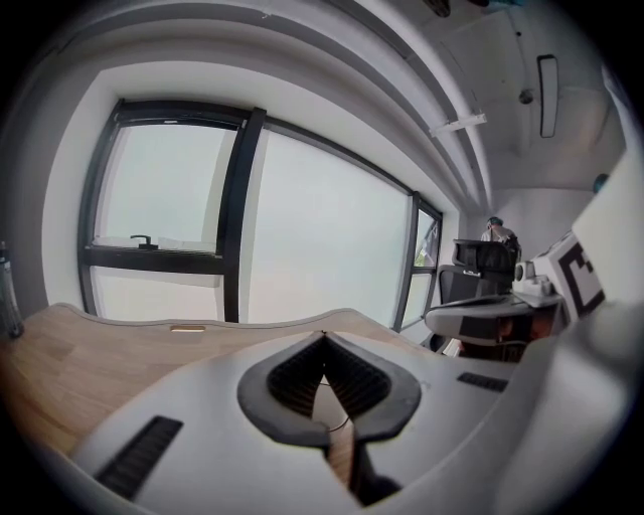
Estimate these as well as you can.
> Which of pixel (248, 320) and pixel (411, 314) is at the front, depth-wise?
pixel (248, 320)
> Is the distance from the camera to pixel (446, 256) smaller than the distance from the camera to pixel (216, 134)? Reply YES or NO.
NO
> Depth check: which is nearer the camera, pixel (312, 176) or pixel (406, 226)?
pixel (312, 176)
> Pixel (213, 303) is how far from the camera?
0.725 m
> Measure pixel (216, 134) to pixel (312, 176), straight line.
0.646 m
